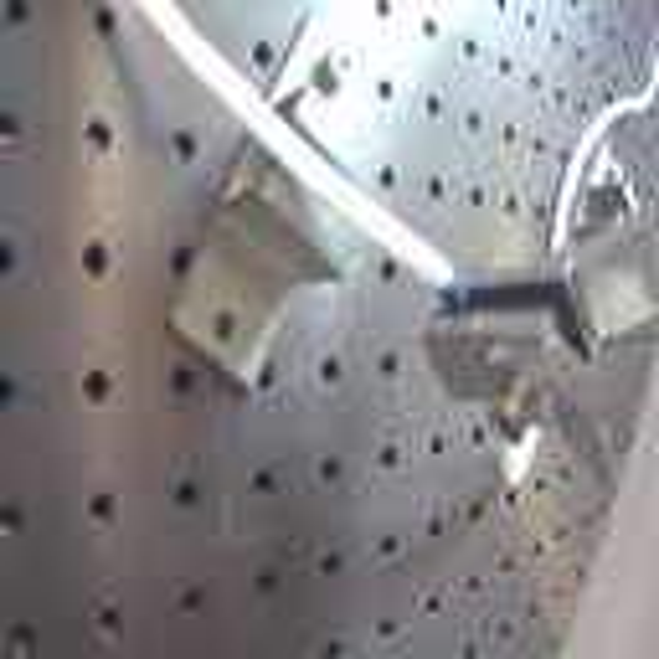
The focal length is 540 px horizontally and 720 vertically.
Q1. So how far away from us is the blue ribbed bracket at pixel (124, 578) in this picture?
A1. blue ribbed bracket not visible

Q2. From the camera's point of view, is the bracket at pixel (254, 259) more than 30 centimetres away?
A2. no

